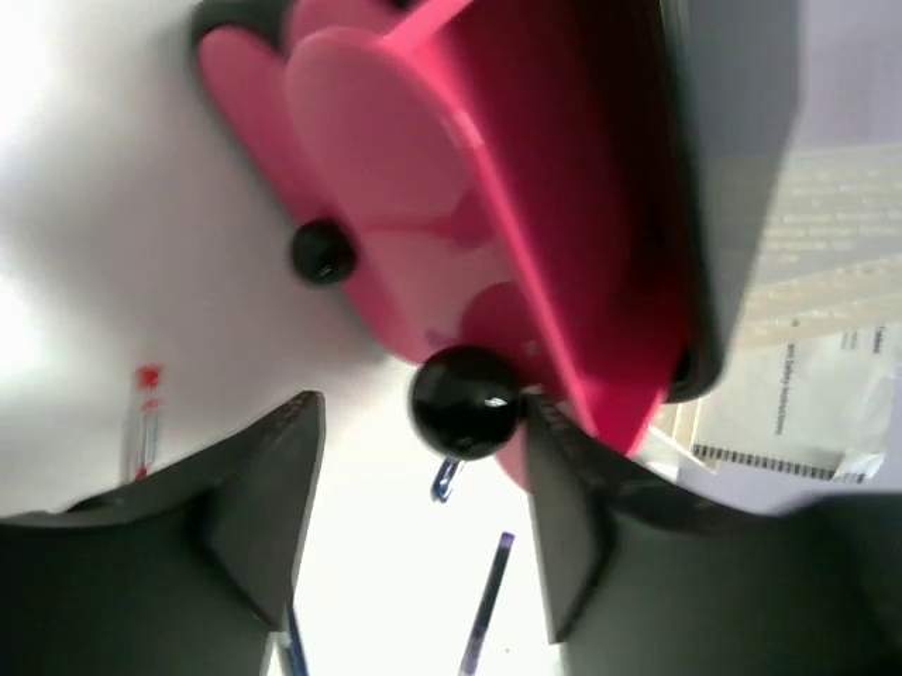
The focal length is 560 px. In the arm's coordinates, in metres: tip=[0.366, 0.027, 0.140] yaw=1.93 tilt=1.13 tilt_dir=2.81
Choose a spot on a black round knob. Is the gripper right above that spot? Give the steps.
Black round knob: at (465, 390)
Where the gripper would land: (420, 405)
Offset right in the image ≈ -0.002 m
Offset up in the image ≈ 0.006 m
Image right, in the arm's axes = (cos(yaw), sin(yaw)) = (cos(1.93), sin(1.93)) = (-0.352, 0.936)
Image up, in the arm's axes = (-sin(yaw), cos(yaw)) = (-0.936, -0.352)
Move = offset right × image right + offset up × image up = -0.002 × (-0.352, 0.936) + 0.006 × (-0.936, -0.352) = (-0.005, -0.004) m
New position = tip + move = (0.366, 0.027) + (-0.005, -0.004) = (0.361, 0.023) m
Length of the move = √((-0.005)² + (-0.004)²) = 0.006 m
Lined up (within 0.02 m)? 0.006 < 0.02, so yes
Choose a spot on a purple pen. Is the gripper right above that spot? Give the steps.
Purple pen: at (496, 573)
Where the gripper would land: (420, 405)
Offset right in the image ≈ 0.258 m
Offset up in the image ≈ -0.207 m
Image right, in the arm's axes = (cos(yaw), sin(yaw)) = (cos(1.93), sin(1.93)) = (-0.352, 0.936)
Image up, in the arm's axes = (-sin(yaw), cos(yaw)) = (-0.936, -0.352)
Move = offset right × image right + offset up × image up = 0.258 × (-0.352, 0.936) + (-0.207) × (-0.936, -0.352) = (0.103, 0.314) m
New position = tip + move = (0.366, 0.027) + (0.103, 0.314) = (0.469, 0.341) m
Length of the move = √(0.103² + 0.314²) = 0.330 m
Lined up (within 0.02 m)? 0.330 ≥ 0.02, so no
